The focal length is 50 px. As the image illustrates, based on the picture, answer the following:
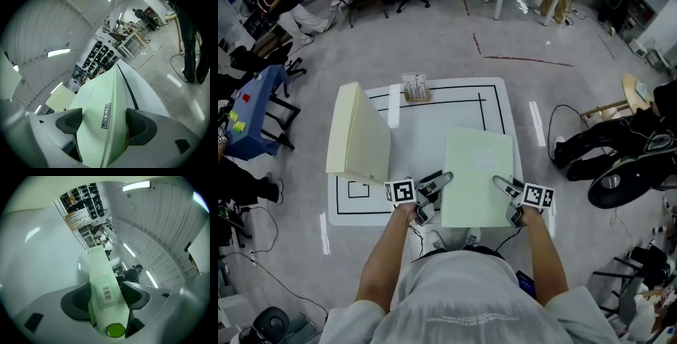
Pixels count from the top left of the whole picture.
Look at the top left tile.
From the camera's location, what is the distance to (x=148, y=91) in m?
0.091

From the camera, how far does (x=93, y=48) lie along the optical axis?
2462 mm

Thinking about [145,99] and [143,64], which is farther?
[143,64]

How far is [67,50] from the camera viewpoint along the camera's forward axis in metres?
1.704

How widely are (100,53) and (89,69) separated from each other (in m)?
1.224

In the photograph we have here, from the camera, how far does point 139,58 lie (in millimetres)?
1450

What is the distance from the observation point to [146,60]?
3.606ft

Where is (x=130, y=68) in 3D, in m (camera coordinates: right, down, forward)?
(0.121, -0.073, 0.209)

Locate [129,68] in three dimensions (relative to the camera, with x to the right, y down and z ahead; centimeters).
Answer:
(12.2, -7.6, 21.3)

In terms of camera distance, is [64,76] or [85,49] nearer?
[64,76]

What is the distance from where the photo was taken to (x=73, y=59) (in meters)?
3.370

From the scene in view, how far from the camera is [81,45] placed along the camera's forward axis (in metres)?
2.843

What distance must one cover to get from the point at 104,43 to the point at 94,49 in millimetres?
692

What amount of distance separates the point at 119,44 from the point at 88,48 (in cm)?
659.2

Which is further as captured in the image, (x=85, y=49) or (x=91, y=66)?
(x=85, y=49)

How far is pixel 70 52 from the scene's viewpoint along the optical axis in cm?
224.4

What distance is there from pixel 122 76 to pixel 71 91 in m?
0.497
